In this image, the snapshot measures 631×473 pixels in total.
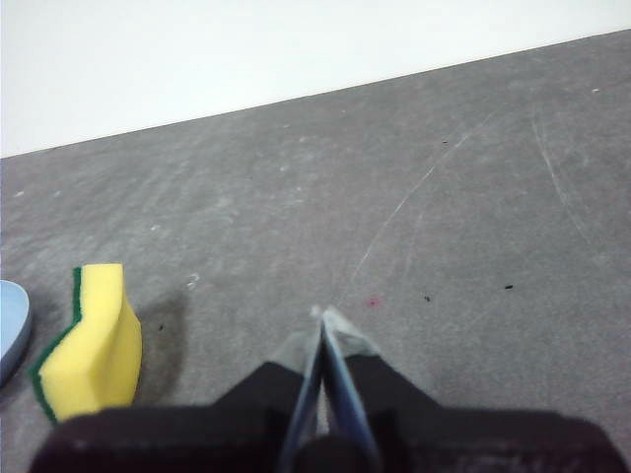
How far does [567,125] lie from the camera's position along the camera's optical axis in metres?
0.452

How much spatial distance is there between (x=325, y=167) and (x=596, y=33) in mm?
498

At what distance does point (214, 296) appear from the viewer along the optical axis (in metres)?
0.346

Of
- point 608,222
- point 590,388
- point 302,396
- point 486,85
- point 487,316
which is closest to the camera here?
point 302,396

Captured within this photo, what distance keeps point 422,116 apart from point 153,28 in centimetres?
44.4

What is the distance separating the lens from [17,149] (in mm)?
812

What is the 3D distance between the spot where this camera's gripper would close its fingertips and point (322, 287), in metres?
0.195

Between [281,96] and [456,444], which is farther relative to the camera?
[281,96]

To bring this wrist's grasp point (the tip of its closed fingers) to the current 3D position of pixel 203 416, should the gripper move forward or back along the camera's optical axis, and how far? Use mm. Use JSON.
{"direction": "back", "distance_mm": 78}

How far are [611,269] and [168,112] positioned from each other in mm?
698

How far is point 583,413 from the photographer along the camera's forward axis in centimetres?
21.2

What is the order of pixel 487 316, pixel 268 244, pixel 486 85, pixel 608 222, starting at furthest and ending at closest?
pixel 486 85 → pixel 268 244 → pixel 608 222 → pixel 487 316

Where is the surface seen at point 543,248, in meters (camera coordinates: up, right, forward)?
(-0.009, 0.153, 0.311)

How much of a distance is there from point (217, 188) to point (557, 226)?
34.9cm

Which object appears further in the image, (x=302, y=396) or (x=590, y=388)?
(x=590, y=388)

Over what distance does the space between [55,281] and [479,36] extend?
2.142 ft

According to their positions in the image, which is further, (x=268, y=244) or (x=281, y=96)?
(x=281, y=96)

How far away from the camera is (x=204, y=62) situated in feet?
2.353

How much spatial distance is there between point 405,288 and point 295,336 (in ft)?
0.692

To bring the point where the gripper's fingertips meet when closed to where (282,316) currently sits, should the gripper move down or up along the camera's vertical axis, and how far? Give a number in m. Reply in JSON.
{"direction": "down", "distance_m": 0.031}

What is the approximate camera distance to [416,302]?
29.5 cm

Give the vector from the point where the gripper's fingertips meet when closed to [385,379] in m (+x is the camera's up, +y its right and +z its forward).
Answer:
(-0.003, 0.013, -0.045)

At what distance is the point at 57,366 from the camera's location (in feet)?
0.737

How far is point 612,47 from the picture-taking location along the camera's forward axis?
0.614 metres

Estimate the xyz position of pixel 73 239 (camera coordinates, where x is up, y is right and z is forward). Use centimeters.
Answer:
(-0.5, -26.7, 47.8)

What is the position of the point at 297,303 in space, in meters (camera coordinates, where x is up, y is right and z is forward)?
(-0.049, -0.019, 0.319)

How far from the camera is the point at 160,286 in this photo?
14.68 inches
